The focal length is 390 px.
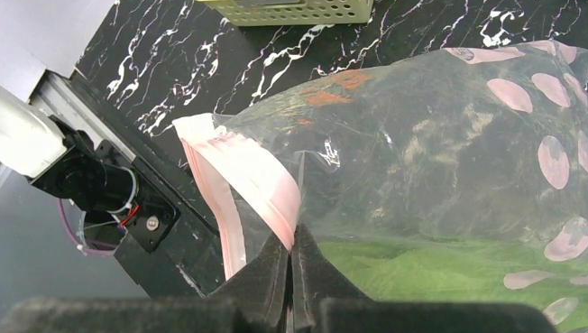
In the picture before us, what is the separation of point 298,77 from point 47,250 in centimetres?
47.1

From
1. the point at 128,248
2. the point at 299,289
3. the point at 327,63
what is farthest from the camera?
the point at 128,248

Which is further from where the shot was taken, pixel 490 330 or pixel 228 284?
pixel 228 284

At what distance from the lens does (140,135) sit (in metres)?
0.57

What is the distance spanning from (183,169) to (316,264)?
45.0 cm

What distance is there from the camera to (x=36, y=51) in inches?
26.25

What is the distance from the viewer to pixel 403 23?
43.9cm

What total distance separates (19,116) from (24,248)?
34.9 cm

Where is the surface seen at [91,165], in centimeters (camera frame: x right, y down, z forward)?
(-23.4, -0.1, 45.2)

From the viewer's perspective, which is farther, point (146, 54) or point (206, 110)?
point (146, 54)

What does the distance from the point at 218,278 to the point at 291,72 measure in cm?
26.5

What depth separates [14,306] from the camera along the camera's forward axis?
1.971 ft

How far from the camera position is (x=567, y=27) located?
0.37 meters

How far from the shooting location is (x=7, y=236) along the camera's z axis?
649mm

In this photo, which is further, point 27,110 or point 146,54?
point 146,54

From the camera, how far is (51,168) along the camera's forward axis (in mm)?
413

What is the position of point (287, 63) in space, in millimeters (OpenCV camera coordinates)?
(-8, -128, 492)

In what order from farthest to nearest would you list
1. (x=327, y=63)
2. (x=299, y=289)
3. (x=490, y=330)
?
(x=327, y=63) → (x=299, y=289) → (x=490, y=330)

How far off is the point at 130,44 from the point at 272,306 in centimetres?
65.3

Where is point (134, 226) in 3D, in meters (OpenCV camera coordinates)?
(-0.216, 0.082, 0.527)

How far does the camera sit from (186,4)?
59.7cm

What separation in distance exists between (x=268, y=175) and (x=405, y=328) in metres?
0.09

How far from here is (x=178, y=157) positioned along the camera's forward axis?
532mm
